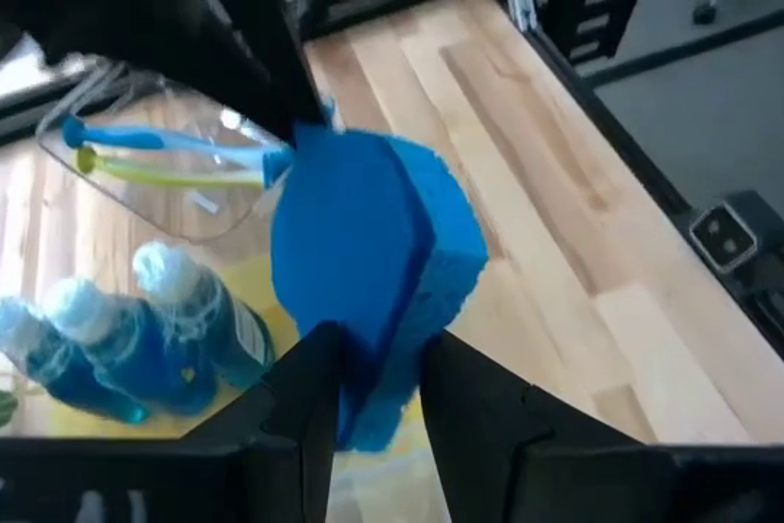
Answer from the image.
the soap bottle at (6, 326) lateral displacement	left 20.3 centimeters
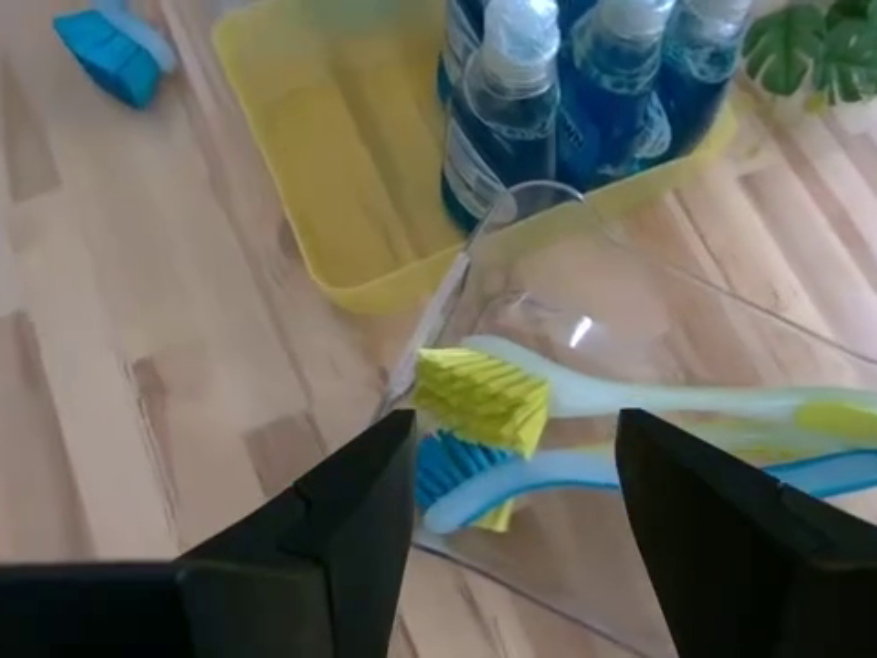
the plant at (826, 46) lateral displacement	right 20.5 centimeters
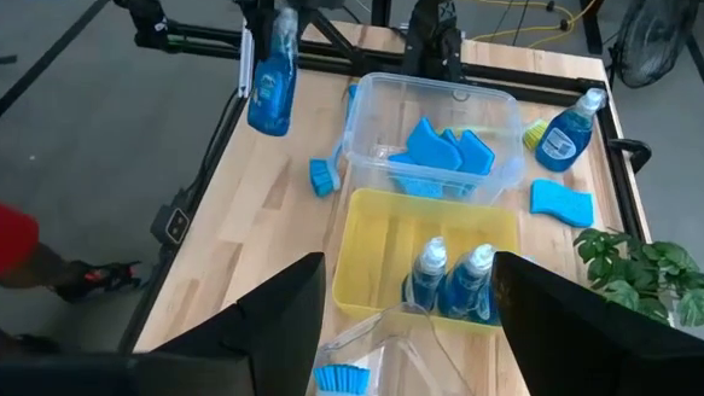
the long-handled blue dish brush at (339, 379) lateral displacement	left 5.6 centimeters
